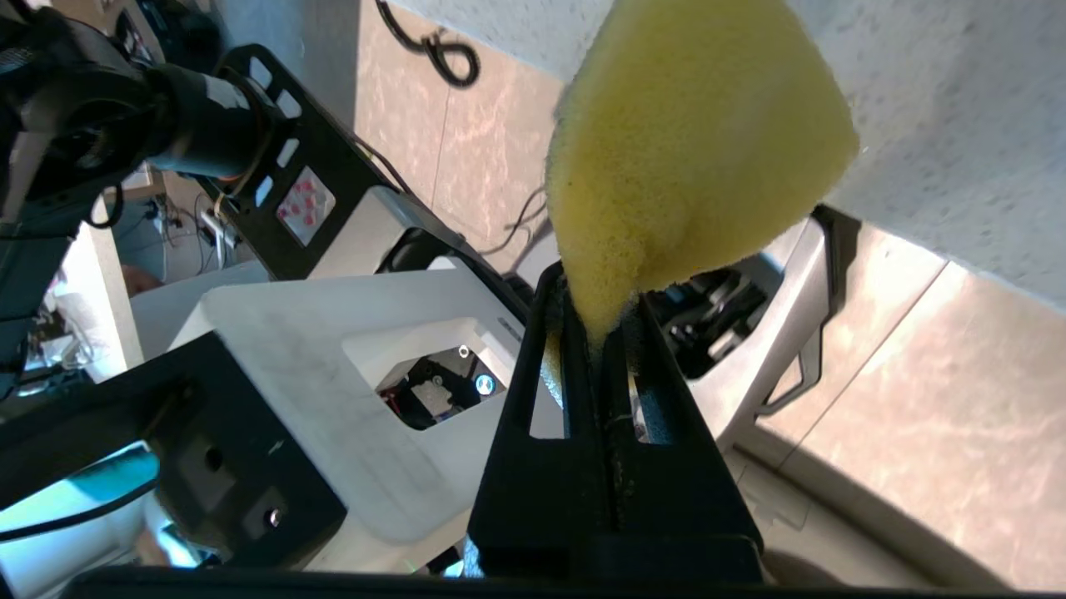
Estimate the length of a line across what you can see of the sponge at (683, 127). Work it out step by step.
Real size ≈ 6.2 cm
Edge pixels: (549, 215), (813, 43)
Size in pixels = √((813 − 549)² + (215 − 43)²) = 315 px
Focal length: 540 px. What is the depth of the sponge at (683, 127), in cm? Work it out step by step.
Distance = focal length × real size ÷ size in pixels = 540 × 6.2 ÷ 315 = 10.6 cm
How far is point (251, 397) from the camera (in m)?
0.207
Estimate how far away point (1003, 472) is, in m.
1.057
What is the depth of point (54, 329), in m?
1.501
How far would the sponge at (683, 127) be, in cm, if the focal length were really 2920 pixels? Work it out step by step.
Distance = focal length × real size ÷ size in pixels = 2920 × 6.2 ÷ 315 = 57.5 cm
